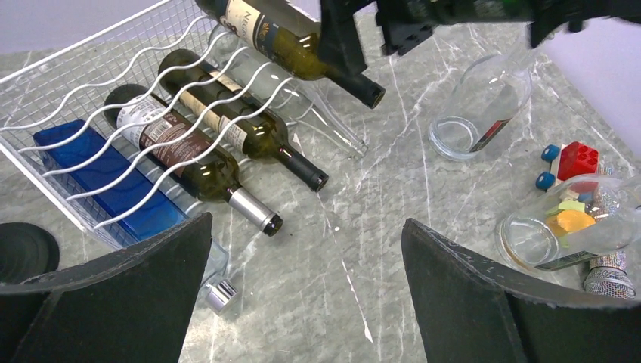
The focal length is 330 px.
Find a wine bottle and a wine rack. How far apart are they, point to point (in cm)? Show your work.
Wine bottle: at (281, 32), depth ≈ 39.6 cm
Wine rack: at (54, 94), depth ≈ 51.4 cm
Offset in the image plane ≈ 37.8 cm
Depth offset = 51.4 - 39.6 = 11.8 cm
Total distance = √(offset in the image plane² + depth offset²) = √(37.8² + 11.8²) = 39.6 cm
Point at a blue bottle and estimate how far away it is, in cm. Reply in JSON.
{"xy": [159, 215], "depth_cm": 37.0}
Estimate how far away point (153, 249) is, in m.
0.10
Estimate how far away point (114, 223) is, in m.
0.35
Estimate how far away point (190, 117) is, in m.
0.51
